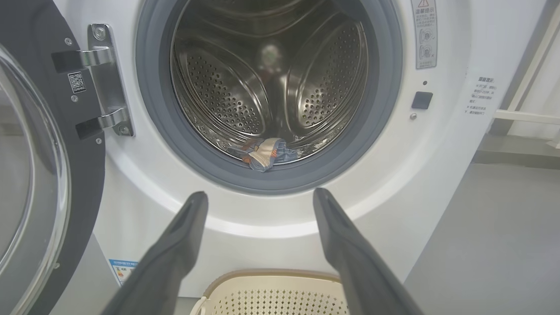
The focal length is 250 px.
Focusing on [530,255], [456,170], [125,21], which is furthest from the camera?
[530,255]

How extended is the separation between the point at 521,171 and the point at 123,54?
166.8cm

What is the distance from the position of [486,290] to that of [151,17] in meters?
0.903

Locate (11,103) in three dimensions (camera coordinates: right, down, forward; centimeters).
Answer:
(-21.6, -4.4, 18.2)

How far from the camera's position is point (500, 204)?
0.957 meters

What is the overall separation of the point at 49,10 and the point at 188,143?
0.202 metres

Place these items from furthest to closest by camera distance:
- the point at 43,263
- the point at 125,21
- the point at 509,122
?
the point at 509,122 → the point at 125,21 → the point at 43,263

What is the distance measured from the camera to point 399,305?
56 millimetres

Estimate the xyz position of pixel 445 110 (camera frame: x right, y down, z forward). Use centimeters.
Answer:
(21.7, -6.2, 33.3)

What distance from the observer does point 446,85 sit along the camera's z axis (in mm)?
323

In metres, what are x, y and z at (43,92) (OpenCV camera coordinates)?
(-0.222, -0.062, 0.217)

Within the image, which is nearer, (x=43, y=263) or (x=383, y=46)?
(x=43, y=263)

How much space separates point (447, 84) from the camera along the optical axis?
322mm

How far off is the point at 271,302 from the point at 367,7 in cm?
50.9

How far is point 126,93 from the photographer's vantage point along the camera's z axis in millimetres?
318

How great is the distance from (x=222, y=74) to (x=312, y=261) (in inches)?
20.01

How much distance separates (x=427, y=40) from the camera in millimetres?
303

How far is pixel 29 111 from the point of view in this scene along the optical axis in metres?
0.201

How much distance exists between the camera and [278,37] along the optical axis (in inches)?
24.21

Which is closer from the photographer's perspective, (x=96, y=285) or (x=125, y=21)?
(x=125, y=21)

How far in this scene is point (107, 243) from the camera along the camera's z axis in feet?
1.372

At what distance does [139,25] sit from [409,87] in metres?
0.339

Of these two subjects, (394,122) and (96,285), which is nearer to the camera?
(394,122)
